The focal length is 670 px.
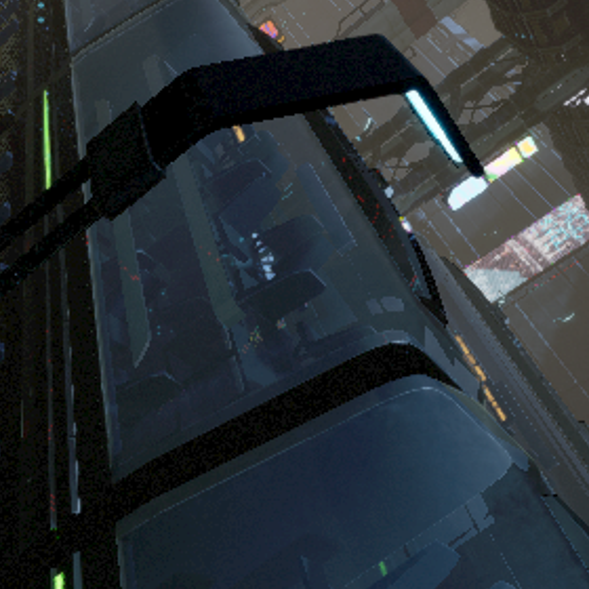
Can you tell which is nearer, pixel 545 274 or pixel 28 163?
pixel 28 163

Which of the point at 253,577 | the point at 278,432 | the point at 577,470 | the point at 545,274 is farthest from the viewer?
the point at 545,274

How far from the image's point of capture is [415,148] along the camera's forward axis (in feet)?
132

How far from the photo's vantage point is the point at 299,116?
28.8m

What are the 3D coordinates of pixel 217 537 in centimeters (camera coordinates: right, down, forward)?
(-65, 194, 567)

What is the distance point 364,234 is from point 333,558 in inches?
613

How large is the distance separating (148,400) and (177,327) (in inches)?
91.3

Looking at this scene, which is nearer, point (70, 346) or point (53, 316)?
point (70, 346)

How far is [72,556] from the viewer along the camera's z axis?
5.42 m

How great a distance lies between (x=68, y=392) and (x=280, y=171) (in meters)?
4.74

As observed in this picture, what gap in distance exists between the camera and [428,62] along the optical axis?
141 ft

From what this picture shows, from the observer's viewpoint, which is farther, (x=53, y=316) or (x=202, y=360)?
(x=202, y=360)

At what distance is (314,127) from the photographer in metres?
8.14

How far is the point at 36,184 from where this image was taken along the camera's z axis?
366 inches

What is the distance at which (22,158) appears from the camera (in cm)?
1018

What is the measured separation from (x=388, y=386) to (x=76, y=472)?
2872mm

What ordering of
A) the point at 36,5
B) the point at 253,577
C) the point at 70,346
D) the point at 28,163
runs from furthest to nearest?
the point at 36,5, the point at 28,163, the point at 70,346, the point at 253,577

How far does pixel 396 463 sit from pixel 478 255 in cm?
2994

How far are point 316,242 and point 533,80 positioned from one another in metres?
15.6

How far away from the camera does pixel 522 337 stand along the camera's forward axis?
102 ft

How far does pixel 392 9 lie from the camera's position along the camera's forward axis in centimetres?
2655

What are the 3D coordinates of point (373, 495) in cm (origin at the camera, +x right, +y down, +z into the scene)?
(63, 164, 593)

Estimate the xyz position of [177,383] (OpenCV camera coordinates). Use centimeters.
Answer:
(-123, 88, 695)
